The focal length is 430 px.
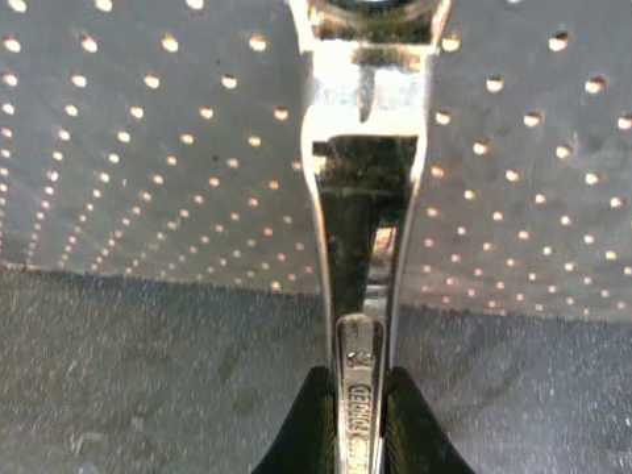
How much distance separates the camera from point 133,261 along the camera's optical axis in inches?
11.02

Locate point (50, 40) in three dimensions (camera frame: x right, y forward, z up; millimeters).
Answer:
(-79, 133, 59)

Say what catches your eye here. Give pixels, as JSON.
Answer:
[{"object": "wrench", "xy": [364, 198]}]

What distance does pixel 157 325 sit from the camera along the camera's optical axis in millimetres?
290

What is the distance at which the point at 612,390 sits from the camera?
22.0cm

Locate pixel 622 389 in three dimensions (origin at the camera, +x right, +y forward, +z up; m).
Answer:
(0.168, 0.219, -0.083)

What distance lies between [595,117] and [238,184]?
0.131 meters

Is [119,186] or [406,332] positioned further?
[406,332]

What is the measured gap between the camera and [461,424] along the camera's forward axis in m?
0.229

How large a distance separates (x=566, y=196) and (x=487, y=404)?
0.442 feet

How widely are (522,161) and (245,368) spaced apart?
200 millimetres

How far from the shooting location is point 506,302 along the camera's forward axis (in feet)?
0.774

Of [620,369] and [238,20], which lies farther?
[620,369]

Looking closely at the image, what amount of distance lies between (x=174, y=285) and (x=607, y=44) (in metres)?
0.274

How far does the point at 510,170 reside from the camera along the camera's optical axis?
0.146 meters

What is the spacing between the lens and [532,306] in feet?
0.765

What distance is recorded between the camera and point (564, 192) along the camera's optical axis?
5.82 inches

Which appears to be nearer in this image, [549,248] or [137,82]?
[137,82]
